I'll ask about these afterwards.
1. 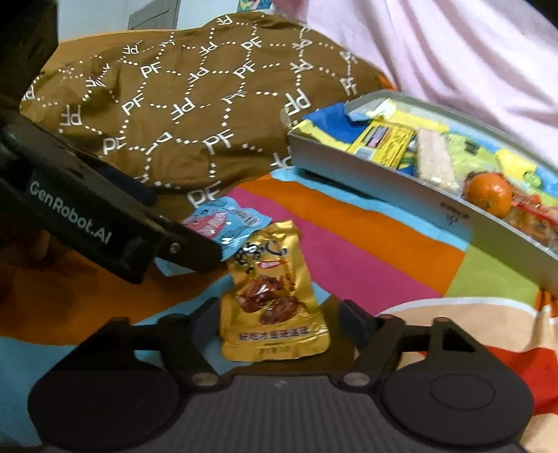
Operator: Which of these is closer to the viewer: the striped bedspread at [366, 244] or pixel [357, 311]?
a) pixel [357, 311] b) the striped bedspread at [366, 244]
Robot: a) pixel [357, 311]
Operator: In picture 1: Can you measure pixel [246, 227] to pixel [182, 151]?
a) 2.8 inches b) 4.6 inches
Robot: b) 4.6 inches
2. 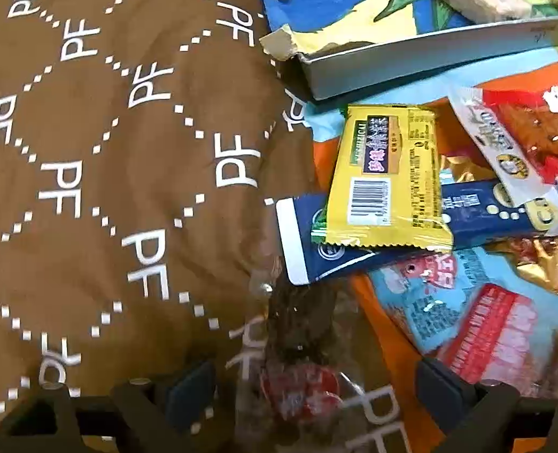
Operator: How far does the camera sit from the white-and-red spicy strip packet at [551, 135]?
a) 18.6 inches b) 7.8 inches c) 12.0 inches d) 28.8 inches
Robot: b) 7.8 inches
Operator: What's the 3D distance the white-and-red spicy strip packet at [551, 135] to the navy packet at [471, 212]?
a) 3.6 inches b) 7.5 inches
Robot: a) 3.6 inches
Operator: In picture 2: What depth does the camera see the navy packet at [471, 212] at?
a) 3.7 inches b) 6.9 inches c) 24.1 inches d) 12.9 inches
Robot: b) 6.9 inches
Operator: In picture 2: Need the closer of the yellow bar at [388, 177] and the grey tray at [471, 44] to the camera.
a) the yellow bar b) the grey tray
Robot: a) the yellow bar
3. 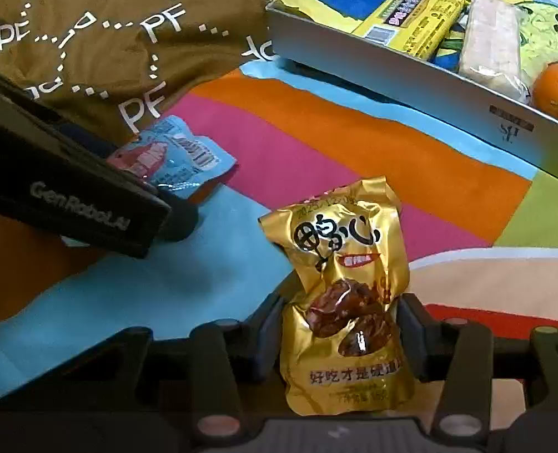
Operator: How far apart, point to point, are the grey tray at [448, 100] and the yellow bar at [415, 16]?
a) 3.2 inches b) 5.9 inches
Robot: a) 3.2 inches
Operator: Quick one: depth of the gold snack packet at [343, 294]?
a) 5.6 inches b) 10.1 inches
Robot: a) 5.6 inches
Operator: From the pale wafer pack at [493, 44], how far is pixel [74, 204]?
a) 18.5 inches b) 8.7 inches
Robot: b) 8.7 inches
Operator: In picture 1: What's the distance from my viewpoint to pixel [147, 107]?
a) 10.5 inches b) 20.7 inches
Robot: a) 10.5 inches
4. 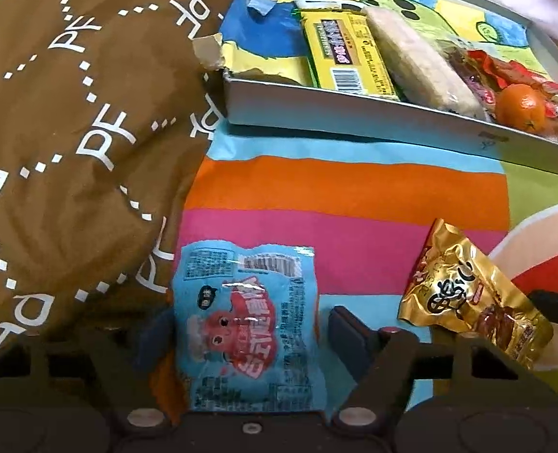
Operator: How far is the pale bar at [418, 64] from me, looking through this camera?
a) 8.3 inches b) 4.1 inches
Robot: a) 8.3 inches
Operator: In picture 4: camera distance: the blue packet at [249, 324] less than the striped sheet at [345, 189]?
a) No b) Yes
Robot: b) Yes
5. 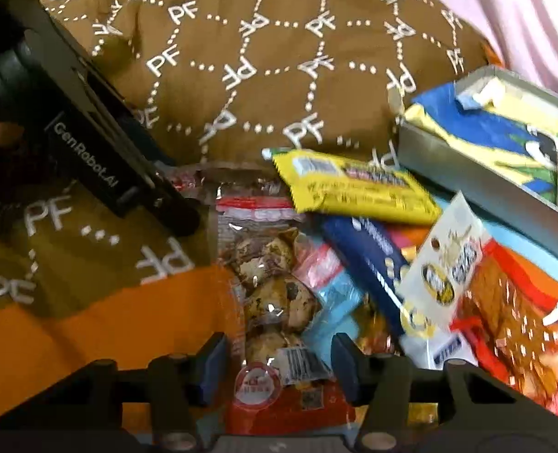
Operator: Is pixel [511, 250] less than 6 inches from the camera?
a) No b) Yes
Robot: a) No
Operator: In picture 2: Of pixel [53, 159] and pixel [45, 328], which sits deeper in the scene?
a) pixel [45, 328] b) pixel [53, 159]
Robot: b) pixel [53, 159]
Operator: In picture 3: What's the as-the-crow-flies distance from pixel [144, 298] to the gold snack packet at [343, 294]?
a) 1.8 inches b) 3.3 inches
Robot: b) 3.3 inches
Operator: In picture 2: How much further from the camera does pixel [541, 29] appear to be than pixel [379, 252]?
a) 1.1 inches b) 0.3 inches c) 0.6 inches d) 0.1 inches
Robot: a) 1.1 inches
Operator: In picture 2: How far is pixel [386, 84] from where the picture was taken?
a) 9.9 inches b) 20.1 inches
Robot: a) 9.9 inches
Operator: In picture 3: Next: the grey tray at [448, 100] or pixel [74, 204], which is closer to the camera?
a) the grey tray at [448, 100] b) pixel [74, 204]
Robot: b) pixel [74, 204]
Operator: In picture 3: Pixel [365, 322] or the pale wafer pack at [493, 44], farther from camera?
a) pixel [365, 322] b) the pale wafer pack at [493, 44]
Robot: b) the pale wafer pack at [493, 44]
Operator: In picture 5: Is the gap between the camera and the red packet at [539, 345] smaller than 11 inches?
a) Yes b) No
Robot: a) Yes
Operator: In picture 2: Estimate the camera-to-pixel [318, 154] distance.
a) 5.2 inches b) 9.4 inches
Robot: b) 9.4 inches
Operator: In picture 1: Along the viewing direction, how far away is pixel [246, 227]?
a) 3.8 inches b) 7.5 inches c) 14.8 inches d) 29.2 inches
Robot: b) 7.5 inches
